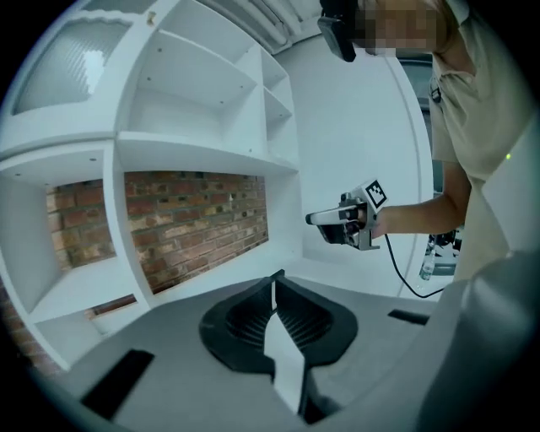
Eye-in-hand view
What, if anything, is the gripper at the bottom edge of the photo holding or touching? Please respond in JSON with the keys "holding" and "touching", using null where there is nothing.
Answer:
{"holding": null, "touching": null}
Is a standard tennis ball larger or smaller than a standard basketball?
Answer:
A standard tennis ball is smaller than a standard basketball.
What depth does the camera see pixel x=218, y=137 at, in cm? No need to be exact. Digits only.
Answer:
50
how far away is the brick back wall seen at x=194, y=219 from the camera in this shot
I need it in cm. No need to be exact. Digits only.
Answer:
52
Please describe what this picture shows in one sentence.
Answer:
A wide-angle view past a dark gripper shows an empty white shelving unit beside a person in a beige short-sleeved top, who is holding a device bearing a black-and-white square marker.
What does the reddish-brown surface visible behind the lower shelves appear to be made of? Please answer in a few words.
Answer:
Brick, or a brick-patterned covering
